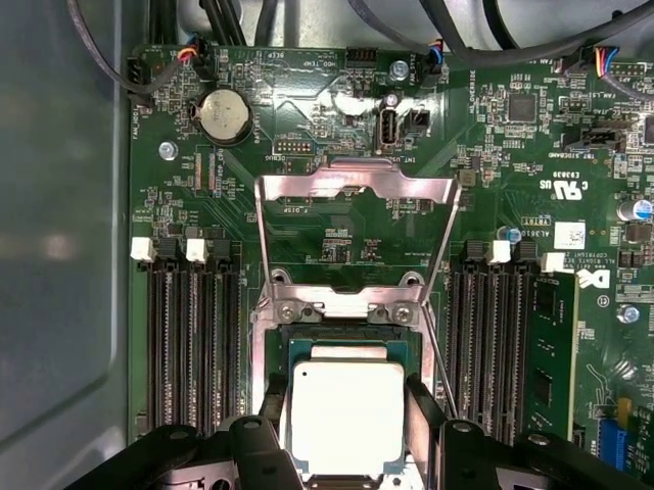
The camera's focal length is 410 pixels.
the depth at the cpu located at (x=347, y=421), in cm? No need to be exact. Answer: It's roughly 15 centimeters from the lens.
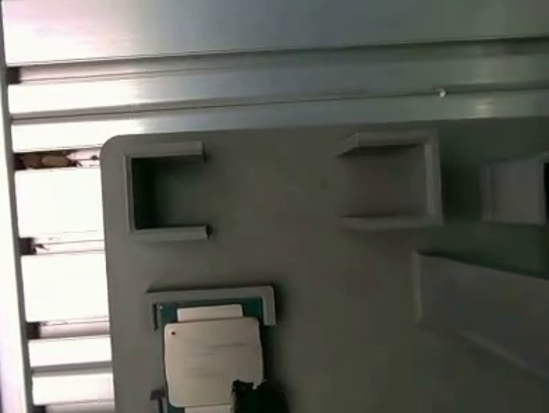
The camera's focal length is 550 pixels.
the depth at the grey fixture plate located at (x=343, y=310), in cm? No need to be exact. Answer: It's roughly 26 centimeters from the lens.
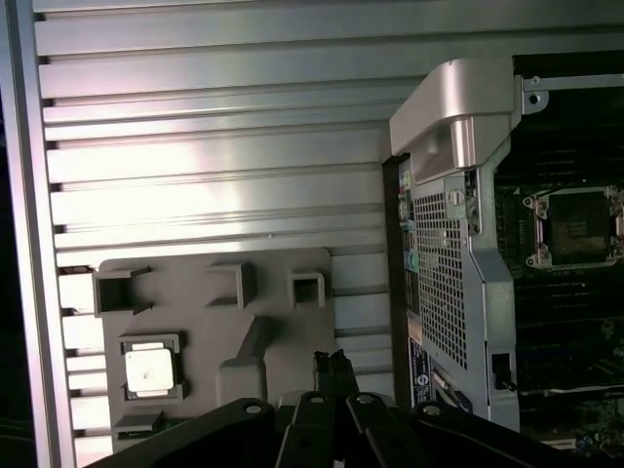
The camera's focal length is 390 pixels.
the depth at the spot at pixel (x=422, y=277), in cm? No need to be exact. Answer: It's roughly 31 centimeters from the lens.
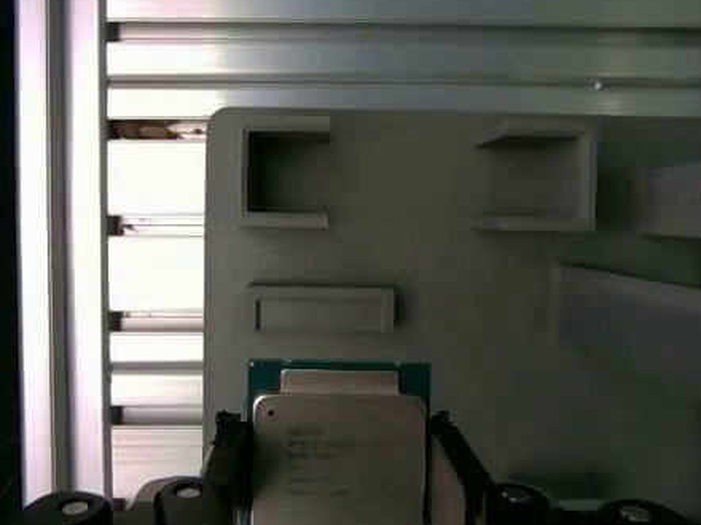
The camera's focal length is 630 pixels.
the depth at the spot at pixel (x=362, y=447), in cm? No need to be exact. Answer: It's roughly 15 centimeters from the lens.
